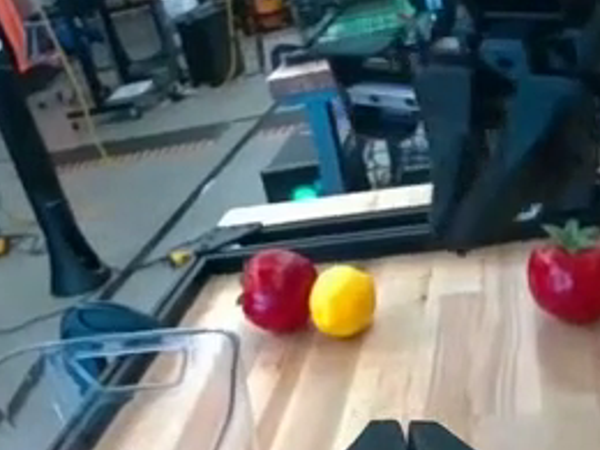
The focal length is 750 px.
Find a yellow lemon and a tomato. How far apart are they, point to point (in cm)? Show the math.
Yellow lemon: at (345, 291), depth ≈ 58.8 cm
Tomato: at (575, 266), depth ≈ 52.3 cm
Difference in the image plane ≈ 16.2 cm
Depth difference = 58.8 - 52.3 = 6.5 cm
Straight-line distance = √(difference in the image plane² + depth difference²) = √(16.2² + 6.5²) = 17.5 cm
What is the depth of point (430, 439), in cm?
9.8
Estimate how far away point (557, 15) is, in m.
0.30
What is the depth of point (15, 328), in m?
2.93
